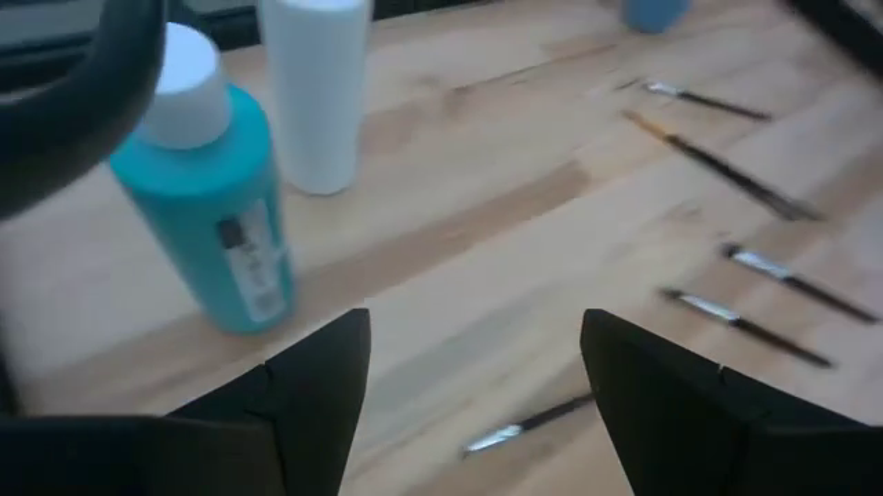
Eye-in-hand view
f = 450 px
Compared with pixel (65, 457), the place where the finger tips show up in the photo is higher.
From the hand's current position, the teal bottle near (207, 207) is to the left.
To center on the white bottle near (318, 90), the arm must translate left.
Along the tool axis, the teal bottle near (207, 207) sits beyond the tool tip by 37 mm.
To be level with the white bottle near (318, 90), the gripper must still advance 134 mm.
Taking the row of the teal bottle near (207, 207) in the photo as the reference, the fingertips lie below it.
